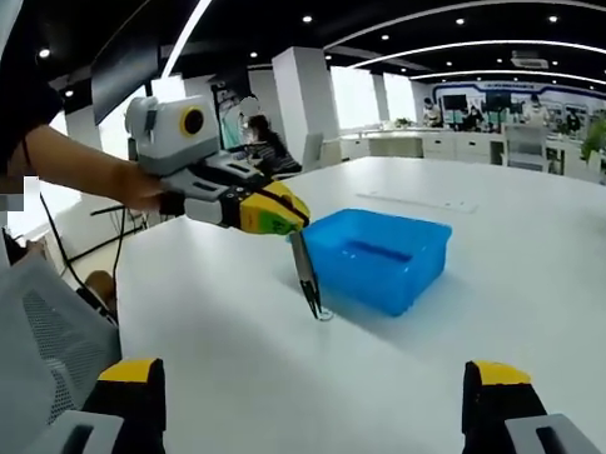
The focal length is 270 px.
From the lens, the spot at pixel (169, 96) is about 3.73 metres away.
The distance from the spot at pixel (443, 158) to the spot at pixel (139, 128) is 2.79 metres.
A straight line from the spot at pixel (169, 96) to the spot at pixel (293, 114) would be 2.23 metres long.
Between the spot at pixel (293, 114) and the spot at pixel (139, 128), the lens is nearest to the spot at pixel (139, 128).
